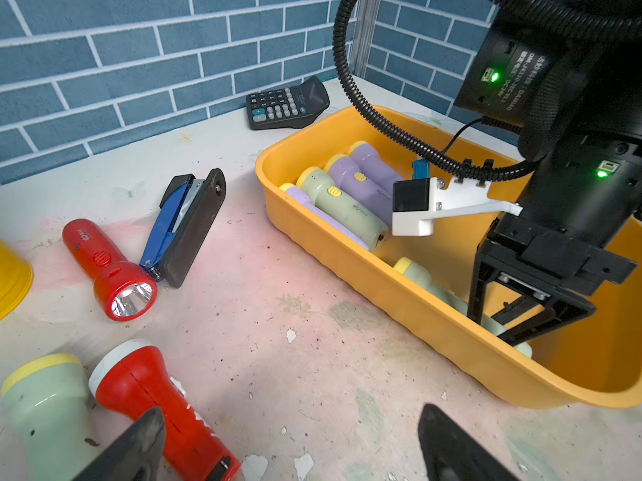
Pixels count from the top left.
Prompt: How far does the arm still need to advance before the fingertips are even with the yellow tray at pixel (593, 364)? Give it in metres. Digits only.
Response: 0.094

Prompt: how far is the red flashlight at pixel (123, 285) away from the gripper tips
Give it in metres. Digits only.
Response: 0.201

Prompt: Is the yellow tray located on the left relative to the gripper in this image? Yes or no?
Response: No.

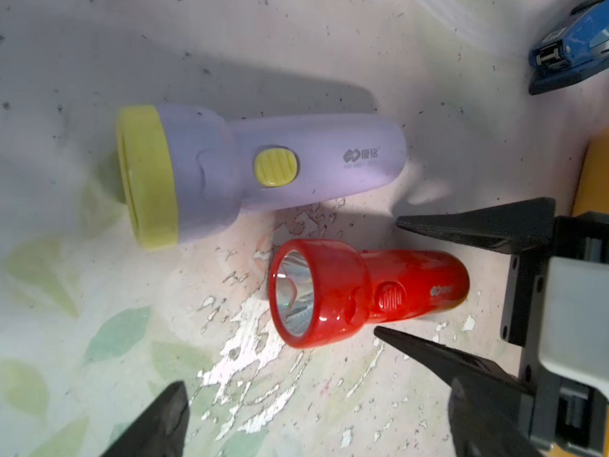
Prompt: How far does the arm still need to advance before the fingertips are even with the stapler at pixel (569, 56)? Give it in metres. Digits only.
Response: 0.212

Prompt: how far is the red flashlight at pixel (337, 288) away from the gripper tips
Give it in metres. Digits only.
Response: 0.048

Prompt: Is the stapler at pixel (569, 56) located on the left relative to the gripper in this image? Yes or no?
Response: No.

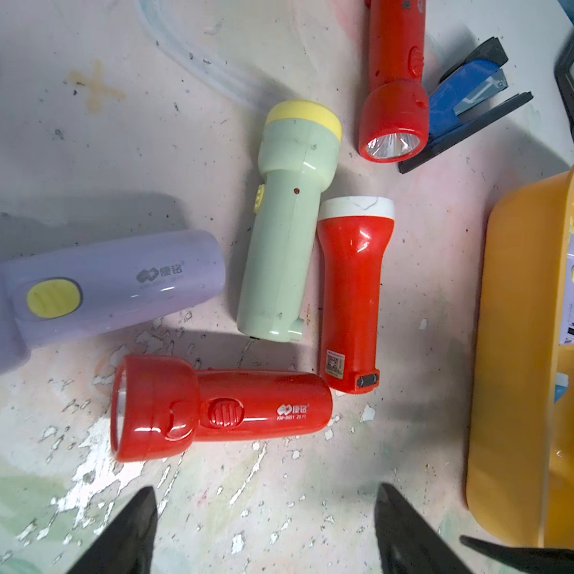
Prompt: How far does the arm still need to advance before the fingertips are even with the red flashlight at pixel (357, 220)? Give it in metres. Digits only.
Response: 0.131

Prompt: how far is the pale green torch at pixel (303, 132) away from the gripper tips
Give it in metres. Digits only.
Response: 0.156

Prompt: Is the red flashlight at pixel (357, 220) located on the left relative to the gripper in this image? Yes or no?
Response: No.

